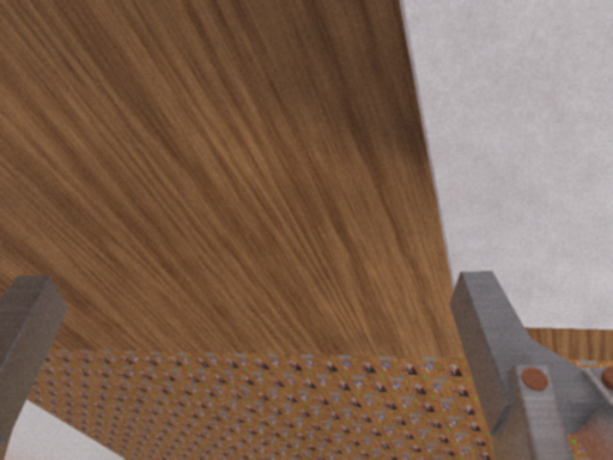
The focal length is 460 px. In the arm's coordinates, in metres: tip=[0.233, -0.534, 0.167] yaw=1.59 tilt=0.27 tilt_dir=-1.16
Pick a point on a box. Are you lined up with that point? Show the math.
Box: at (522, 147)
Where the gripper would land: (336, 81)
Offset right in the picture ≈ 0.051 m
Offset up in the picture ≈ 0.035 m, ignoring height (the point only appears below the landing spot because of the viewpoint)
Picture right, in the arm's axes = (cos(yaw), sin(yaw)) = (cos(1.59), sin(1.59)) = (-0.019, 1.000)
Picture up, in the arm's axes = (-sin(yaw), cos(yaw)) = (-1.000, -0.019)
Move = offset right * picture right + offset up * picture up = 0.051 * (-0.019, 1.000) + 0.035 * (-1.000, -0.019) = (-0.036, 0.050) m
Goal = tip + move = (0.233, -0.534) + (-0.036, 0.050) = (0.197, -0.484) m
Distance to move = sqrt((-0.036)^2 + 0.050^2) = 0.062 m
Lined up (within 0.02 m)? 0.062 >= 0.02, so no
